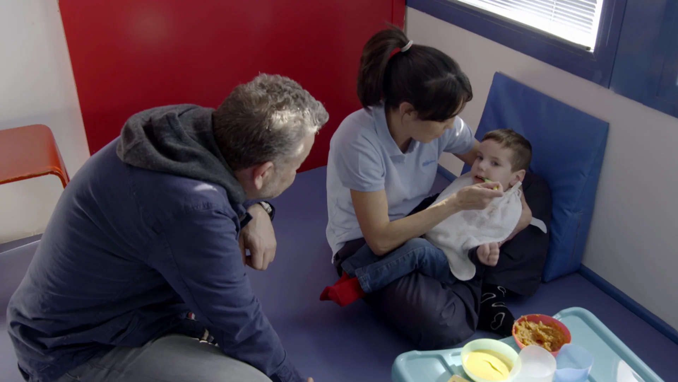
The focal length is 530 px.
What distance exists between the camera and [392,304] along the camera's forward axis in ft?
5.91

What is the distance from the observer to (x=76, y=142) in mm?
2438

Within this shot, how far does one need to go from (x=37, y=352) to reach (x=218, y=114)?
0.69 m

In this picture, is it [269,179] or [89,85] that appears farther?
[89,85]

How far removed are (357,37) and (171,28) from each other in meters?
0.94

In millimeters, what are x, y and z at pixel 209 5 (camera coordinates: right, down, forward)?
(-582, -837, 2389)

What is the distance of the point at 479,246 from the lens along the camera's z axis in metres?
1.86

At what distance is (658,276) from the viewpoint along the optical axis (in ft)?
6.05

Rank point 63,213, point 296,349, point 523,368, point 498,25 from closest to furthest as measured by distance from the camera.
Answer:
point 63,213 → point 523,368 → point 296,349 → point 498,25

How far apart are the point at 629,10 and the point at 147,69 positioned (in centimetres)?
192

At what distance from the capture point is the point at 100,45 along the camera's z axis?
2.25 metres

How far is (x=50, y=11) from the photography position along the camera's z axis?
7.08 ft

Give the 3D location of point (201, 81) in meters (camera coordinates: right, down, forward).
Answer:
(-0.66, -0.52, 2.53)

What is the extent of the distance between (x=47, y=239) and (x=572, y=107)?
1768 millimetres

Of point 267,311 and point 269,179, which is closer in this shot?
point 269,179

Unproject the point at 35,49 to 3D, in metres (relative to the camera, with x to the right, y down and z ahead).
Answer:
(-1.26, -0.58, 2.20)

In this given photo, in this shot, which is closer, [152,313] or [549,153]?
[152,313]

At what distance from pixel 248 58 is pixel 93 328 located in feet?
5.49

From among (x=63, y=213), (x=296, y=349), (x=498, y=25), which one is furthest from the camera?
(x=498, y=25)

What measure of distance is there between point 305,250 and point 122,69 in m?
1.13

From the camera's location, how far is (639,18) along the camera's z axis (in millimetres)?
1658

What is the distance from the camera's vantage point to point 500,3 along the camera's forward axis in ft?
7.48

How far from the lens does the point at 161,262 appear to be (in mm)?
1125
